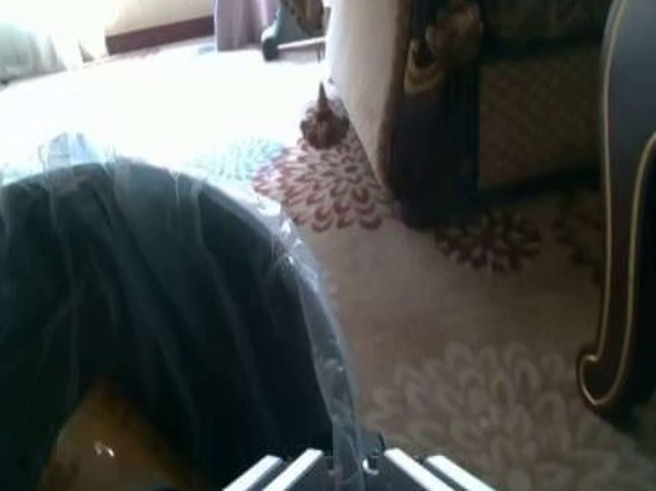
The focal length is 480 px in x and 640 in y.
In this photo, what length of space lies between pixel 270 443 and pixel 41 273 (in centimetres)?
12.0

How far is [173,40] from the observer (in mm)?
3288

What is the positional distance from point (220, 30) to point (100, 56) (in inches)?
38.29

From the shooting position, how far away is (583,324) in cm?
79.7

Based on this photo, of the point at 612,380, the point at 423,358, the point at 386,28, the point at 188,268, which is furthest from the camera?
the point at 386,28

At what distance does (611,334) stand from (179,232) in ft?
1.93

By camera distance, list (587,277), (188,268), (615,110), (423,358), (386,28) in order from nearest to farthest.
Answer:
(188,268), (615,110), (423,358), (587,277), (386,28)

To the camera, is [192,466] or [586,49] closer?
[192,466]

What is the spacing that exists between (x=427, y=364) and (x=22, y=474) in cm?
64.5

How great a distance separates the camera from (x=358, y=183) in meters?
1.29

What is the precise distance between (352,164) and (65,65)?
100.51 inches

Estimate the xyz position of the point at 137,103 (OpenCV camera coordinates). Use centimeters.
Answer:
(-87.4, -48.5, 220.6)

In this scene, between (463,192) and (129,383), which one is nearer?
(129,383)

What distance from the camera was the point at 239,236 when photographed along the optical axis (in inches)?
8.83

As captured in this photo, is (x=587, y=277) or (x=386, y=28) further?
(x=386, y=28)

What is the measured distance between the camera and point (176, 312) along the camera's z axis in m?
0.23

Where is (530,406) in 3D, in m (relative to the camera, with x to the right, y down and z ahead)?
(0.294, 0.176, 0.687)

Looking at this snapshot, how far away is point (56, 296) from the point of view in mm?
216

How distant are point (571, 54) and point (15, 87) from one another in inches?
122.84

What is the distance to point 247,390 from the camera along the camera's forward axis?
0.22 meters

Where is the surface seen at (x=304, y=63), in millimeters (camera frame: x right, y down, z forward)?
(-112, -637, 2297)

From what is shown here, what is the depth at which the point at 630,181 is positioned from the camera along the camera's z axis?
0.55 metres

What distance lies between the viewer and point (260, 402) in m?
0.22
